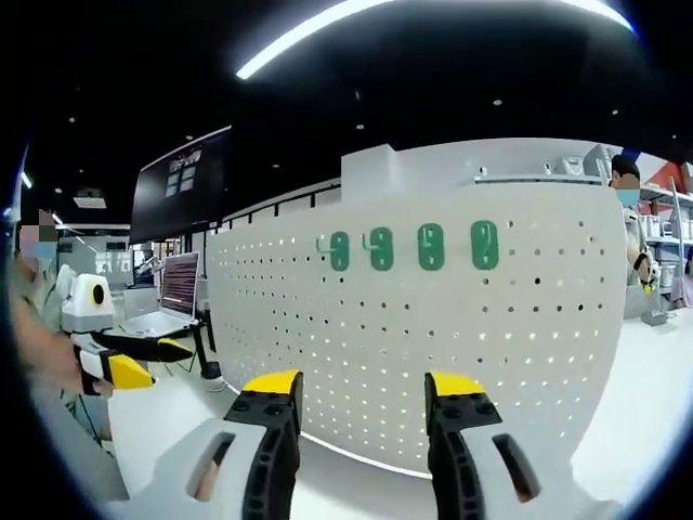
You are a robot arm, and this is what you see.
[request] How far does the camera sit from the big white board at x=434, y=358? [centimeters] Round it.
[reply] approximately 21 cm
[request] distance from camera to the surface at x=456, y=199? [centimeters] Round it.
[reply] approximately 20 cm
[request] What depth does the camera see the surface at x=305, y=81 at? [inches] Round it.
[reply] approximately 68 in
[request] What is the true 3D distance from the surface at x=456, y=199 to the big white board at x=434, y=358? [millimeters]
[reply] approximately 157 mm
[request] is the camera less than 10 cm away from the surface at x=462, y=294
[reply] no
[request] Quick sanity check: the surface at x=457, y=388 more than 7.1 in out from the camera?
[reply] no
